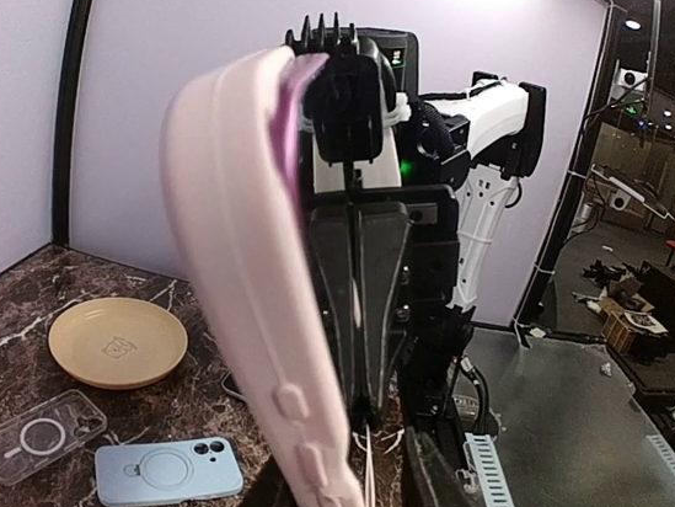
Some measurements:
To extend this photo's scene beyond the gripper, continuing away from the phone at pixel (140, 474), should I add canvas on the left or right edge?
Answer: Right
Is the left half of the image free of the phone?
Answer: No
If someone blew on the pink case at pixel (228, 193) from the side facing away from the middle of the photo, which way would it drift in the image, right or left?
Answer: Right
